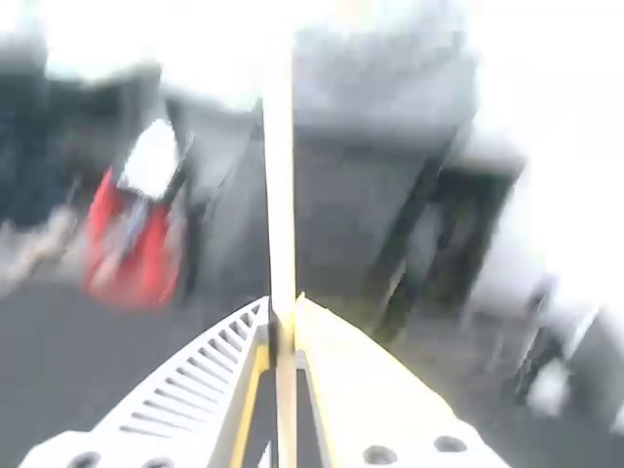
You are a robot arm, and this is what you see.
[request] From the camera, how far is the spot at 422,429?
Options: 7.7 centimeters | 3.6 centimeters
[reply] 7.7 centimeters
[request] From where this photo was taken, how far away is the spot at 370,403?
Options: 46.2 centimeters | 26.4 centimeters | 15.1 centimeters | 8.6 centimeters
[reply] 8.6 centimeters
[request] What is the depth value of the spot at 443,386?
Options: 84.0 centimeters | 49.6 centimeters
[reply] 49.6 centimeters
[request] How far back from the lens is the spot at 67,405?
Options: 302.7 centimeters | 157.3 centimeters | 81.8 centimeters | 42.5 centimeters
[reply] 42.5 centimeters
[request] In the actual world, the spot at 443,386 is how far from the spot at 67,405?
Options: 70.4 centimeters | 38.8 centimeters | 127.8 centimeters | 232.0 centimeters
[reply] 38.8 centimeters
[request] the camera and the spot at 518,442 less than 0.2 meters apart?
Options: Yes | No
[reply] No
